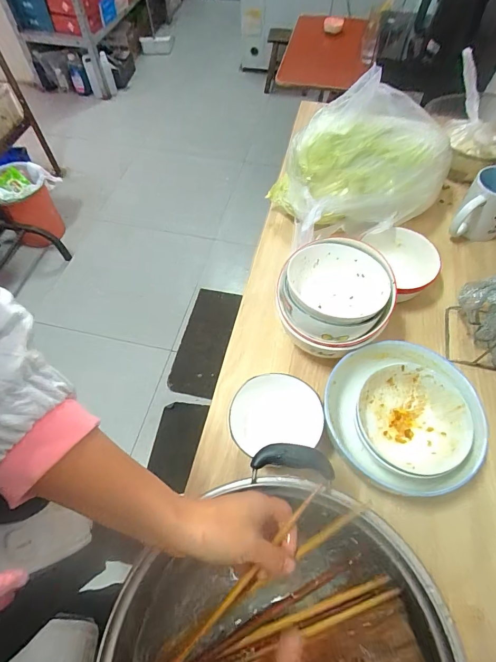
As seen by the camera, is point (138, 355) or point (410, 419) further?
point (138, 355)

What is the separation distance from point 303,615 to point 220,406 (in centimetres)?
24.7

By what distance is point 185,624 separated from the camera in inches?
12.84

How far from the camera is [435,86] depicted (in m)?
1.10

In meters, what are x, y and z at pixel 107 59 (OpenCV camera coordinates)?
(-0.881, -1.698, 2.294)

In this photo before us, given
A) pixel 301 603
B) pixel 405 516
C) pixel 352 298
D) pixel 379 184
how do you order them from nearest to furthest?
pixel 301 603 < pixel 405 516 < pixel 352 298 < pixel 379 184

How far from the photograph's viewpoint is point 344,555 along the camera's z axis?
0.35 m

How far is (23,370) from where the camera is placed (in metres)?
0.24

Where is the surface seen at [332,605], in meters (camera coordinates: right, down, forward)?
(0.075, 0.244, 0.326)

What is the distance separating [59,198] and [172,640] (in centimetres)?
179.8

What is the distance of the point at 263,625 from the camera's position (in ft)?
1.05

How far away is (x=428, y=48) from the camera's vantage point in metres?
1.04

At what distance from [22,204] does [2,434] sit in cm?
152.7

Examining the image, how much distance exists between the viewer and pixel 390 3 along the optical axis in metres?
1.72

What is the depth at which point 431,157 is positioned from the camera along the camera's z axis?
23.68 inches

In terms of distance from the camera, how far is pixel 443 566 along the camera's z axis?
406 millimetres

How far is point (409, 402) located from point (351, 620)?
0.802 feet

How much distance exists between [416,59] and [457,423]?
114.3 centimetres

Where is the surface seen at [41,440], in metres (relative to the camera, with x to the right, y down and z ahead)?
(-0.139, 0.074, 0.246)

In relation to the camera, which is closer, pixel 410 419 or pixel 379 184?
pixel 410 419

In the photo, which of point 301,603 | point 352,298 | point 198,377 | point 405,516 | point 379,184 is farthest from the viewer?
point 198,377

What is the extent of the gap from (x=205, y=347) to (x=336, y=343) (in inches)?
37.40

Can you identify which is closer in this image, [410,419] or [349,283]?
[410,419]
